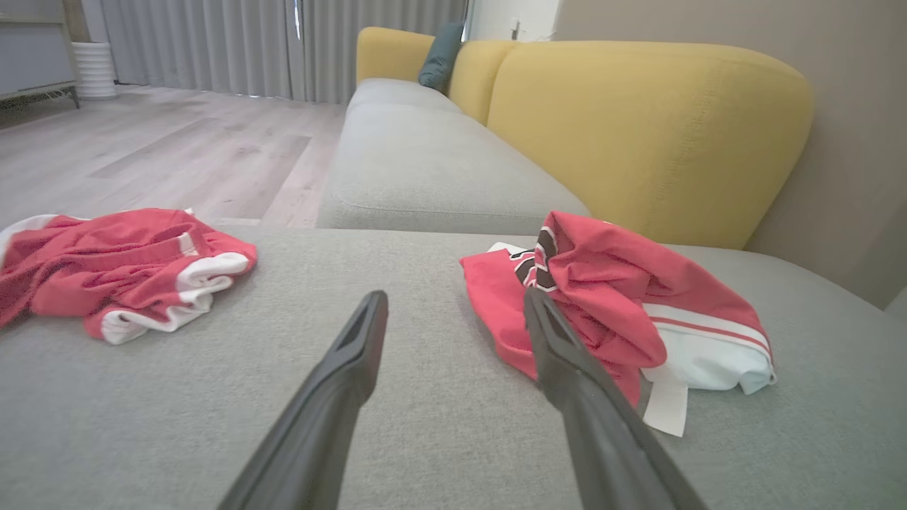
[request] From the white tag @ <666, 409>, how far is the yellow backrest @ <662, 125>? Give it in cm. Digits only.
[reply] 57.5
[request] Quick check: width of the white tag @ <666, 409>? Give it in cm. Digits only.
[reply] 2.8
